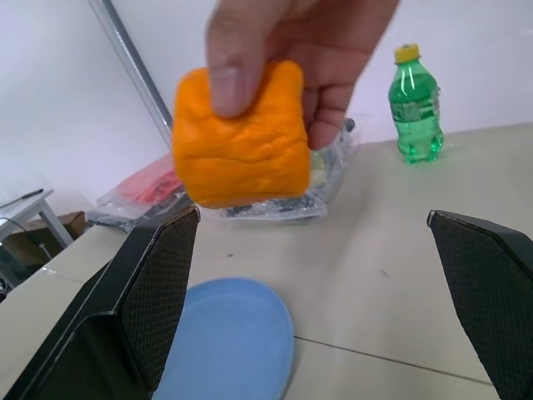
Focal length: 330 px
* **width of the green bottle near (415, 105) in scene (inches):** 2.7
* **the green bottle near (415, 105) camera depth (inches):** 18.4
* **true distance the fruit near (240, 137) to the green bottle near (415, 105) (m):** 0.425
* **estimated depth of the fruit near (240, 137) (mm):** 126
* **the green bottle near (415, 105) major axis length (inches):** 6.5
